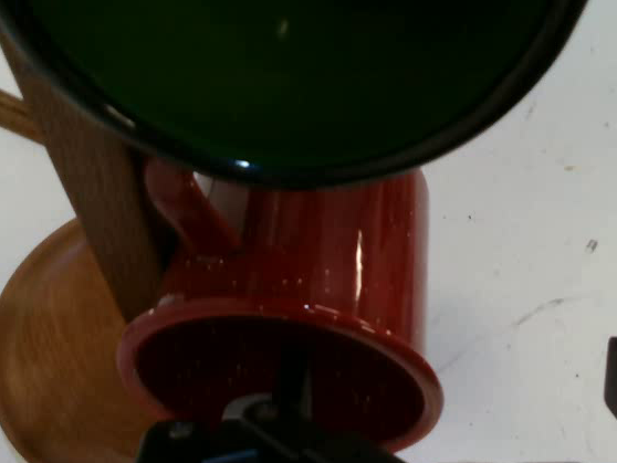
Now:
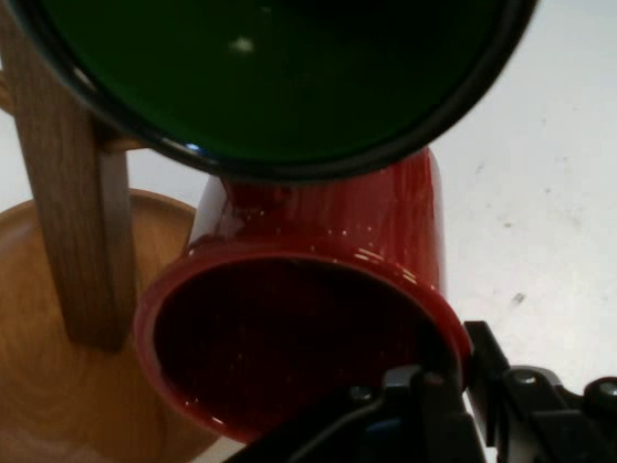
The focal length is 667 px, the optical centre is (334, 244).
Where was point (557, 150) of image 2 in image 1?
[611, 79]
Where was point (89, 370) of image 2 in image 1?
hidden
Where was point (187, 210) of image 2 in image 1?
hidden
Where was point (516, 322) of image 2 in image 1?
[591, 270]
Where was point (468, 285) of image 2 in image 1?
[534, 239]
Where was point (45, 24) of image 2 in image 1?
[59, 60]
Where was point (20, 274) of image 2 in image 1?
[81, 292]
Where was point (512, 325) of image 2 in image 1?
[587, 275]
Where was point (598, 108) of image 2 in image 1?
out of view
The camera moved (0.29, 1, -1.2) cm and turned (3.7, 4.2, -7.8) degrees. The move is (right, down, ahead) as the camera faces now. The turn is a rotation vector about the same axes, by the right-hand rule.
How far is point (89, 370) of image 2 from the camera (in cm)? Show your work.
In image 1: hidden, so can't triangulate
Estimated depth ≈ 28.8 cm
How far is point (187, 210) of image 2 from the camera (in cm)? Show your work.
In image 1: hidden, so can't triangulate
Estimated depth ≈ 33.8 cm
